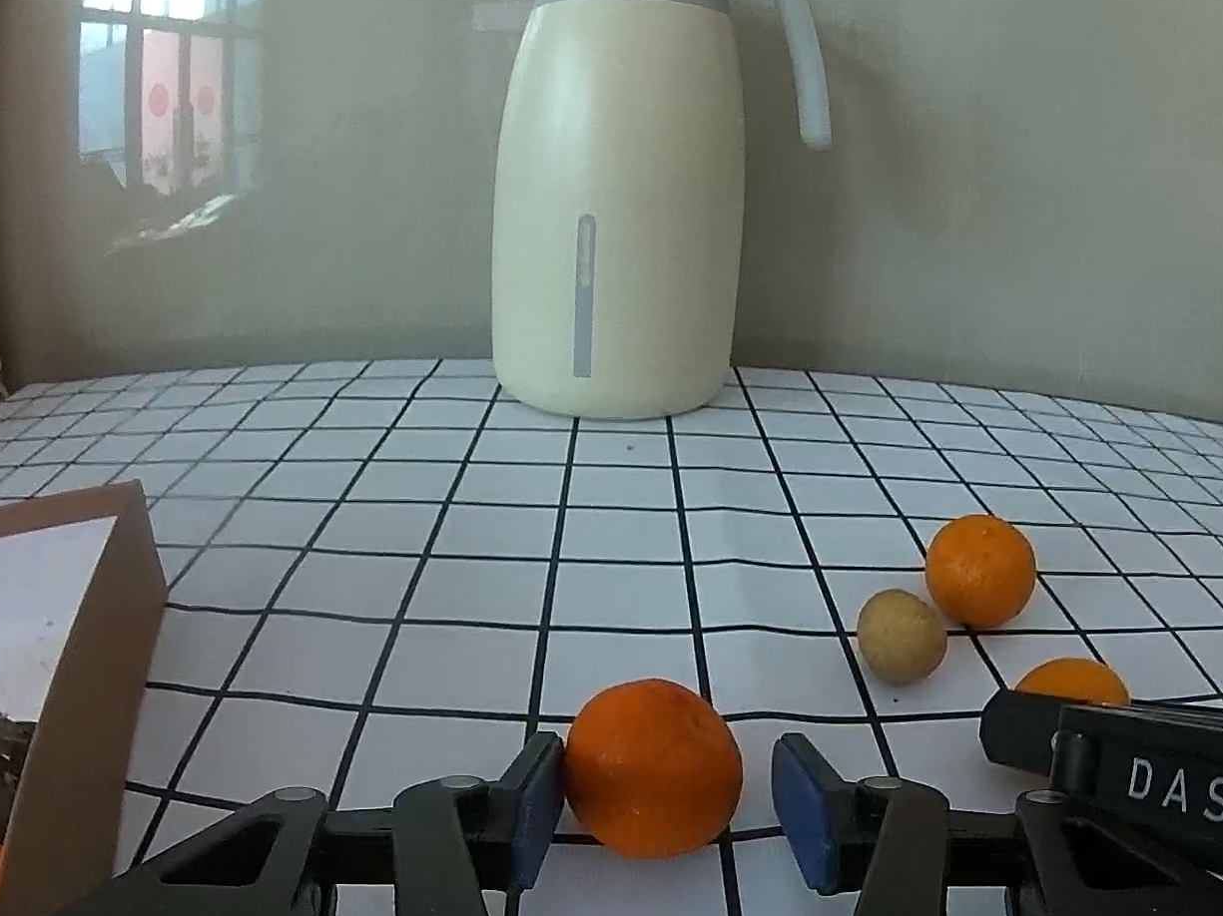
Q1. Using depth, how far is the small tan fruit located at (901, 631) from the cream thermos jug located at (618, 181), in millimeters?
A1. 242

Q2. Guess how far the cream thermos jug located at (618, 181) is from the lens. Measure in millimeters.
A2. 312

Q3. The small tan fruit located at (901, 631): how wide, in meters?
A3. 0.028

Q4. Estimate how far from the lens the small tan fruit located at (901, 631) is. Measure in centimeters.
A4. 20.6

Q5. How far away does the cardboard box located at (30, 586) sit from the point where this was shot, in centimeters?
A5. 18.5

